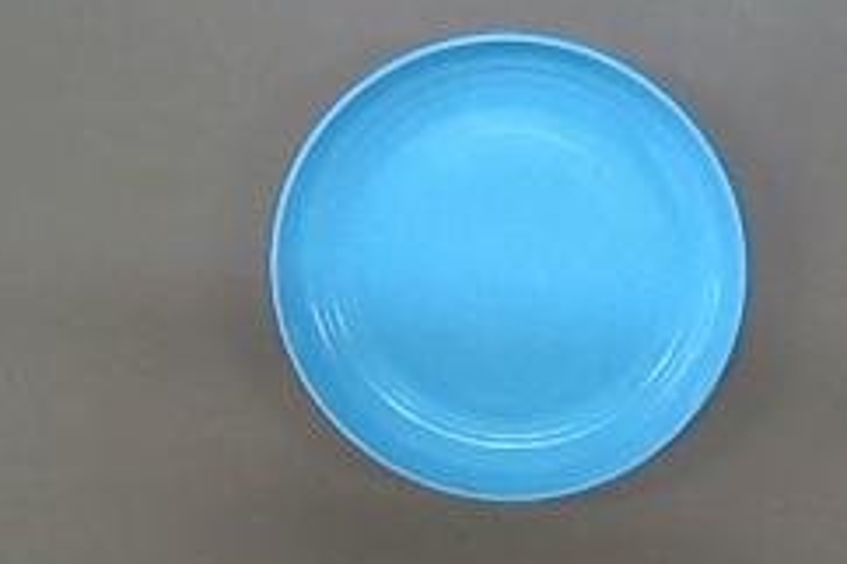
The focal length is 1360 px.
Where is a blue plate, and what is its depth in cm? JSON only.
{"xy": [509, 243], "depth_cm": 58.3}
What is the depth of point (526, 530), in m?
0.617
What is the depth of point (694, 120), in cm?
57.4
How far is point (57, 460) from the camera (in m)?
0.621
